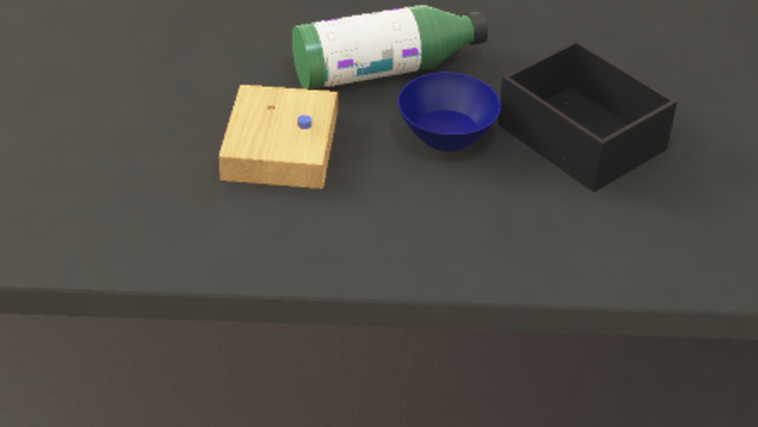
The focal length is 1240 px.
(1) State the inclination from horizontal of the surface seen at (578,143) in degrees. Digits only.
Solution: 90
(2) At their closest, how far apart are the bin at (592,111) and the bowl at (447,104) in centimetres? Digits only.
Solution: 0.5
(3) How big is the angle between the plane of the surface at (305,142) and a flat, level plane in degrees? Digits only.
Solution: 0
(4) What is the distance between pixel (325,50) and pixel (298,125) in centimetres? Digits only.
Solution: 8.6
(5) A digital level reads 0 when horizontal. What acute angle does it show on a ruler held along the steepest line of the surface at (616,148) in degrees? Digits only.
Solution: 90
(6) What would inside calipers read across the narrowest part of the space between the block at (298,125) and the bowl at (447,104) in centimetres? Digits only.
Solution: 5.6
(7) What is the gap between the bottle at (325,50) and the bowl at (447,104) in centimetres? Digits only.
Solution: 3.5
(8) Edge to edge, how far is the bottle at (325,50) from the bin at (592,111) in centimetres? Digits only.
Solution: 7.7
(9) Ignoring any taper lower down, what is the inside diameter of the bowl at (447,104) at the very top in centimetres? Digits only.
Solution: 8.6
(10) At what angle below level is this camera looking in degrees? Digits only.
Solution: 42
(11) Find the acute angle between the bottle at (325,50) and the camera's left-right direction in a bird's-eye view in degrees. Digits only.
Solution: 18
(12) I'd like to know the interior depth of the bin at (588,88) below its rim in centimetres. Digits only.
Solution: 4.9
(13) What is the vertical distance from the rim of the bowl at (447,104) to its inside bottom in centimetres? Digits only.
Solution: 2.9
